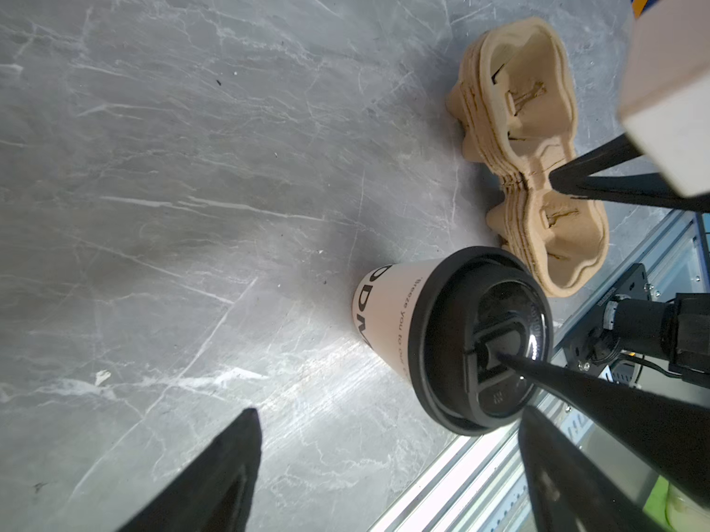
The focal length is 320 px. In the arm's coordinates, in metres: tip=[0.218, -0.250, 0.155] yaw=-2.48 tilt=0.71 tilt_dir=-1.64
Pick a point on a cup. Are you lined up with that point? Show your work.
Cup: pixel (461, 308)
Going straight down, the gripper lands at: (290, 331)
Offset right in the image ~ 0.048 m
Offset up in the image ~ 0.026 m
Image right, in the arm's axes = (cos(yaw), sin(yaw)) = (cos(-2.48), sin(-2.48)) = (-0.789, -0.614)
Image up, in the arm's axes = (-sin(yaw), cos(yaw)) = (0.614, -0.789)
Move = offset right * image right + offset up * image up = 0.048 * (-0.789, -0.614) + 0.026 * (0.614, -0.789) = (-0.022, -0.050) m
Goal = tip + move = (0.218, -0.250) + (-0.022, -0.050) = (0.196, -0.300) m
Distance to move = sqrt((-0.022)**2 + (-0.050)**2) = 0.055 m
Lined up (within 0.02 m)? 0.055 >= 0.02, so no
